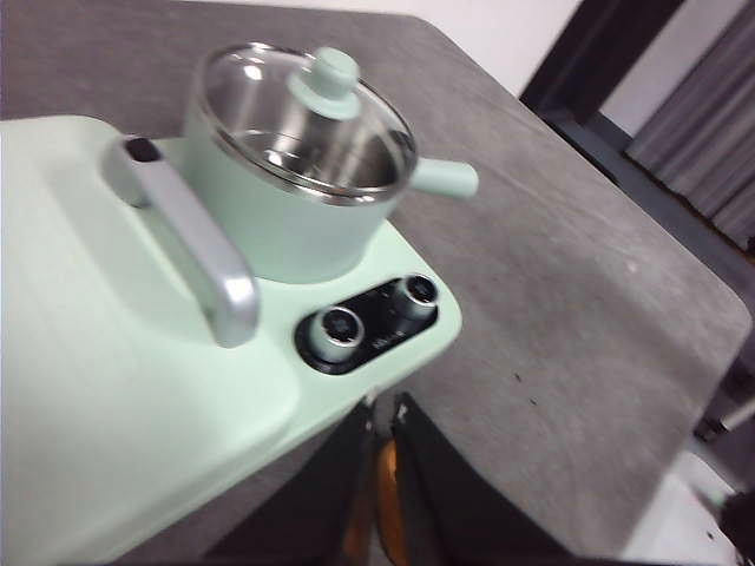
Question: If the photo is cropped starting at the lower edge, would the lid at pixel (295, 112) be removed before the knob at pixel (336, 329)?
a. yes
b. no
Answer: b

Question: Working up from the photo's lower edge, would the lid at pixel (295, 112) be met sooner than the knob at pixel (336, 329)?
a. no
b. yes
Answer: a

